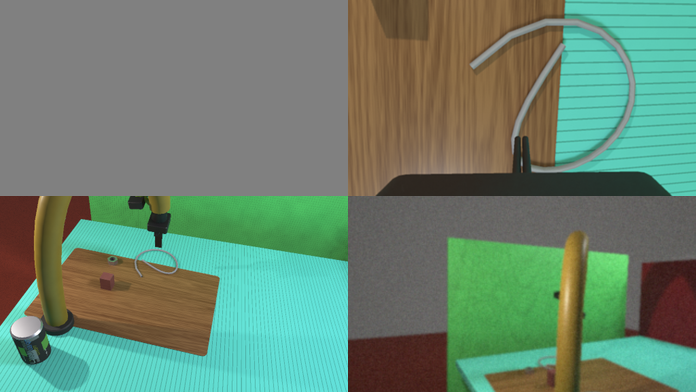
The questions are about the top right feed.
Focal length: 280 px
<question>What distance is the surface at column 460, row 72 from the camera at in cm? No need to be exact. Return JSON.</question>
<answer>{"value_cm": 27}</answer>
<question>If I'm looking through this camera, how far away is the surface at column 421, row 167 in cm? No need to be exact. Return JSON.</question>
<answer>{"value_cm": 27}</answer>
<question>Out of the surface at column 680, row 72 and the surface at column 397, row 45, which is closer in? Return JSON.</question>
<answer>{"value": "surface at column 397, row 45"}</answer>
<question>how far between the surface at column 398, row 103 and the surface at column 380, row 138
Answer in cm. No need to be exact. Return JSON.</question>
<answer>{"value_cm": 4}</answer>
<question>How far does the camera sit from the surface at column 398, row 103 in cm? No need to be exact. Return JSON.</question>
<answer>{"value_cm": 26}</answer>
